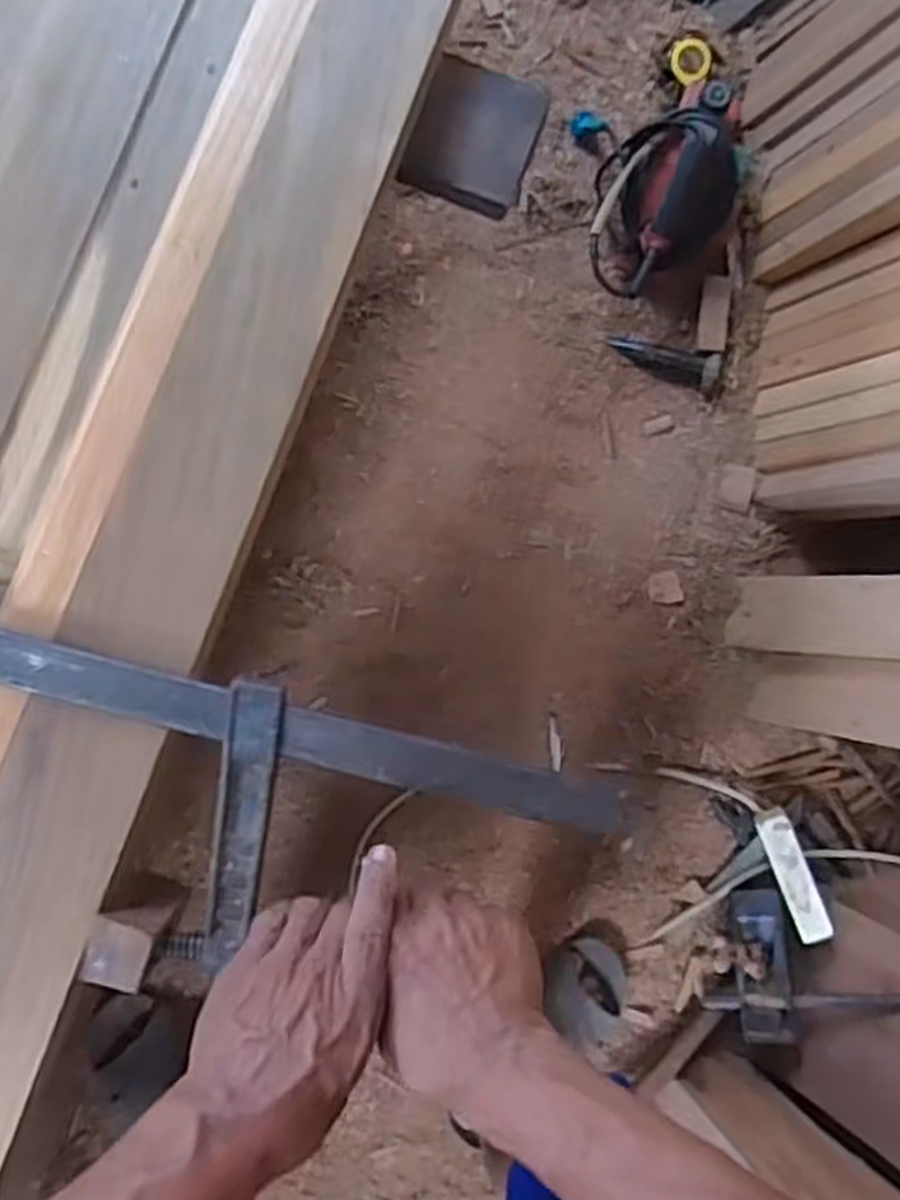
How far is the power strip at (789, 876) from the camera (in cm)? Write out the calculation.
Opposite edges: (767, 811), (820, 943)
Physical size ≈ 17.9 cm
Size in the image = √((820 − 767)² + (943 − 811)²) = 142 px
Focal length ≈ 940 px
Depth = focal length × physical size ÷ size in the image = 940 × 17.9 ÷ 142 = 118.5 cm
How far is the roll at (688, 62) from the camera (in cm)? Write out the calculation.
Opposite edges: (689, 36), (689, 87)
Physical size ≈ 7.0 cm
Size in the image = 87 − 36 = 51 px
Depth = focal length × physical size ÷ size in the image = 940 × 7.0 ÷ 51 = 129.0 cm
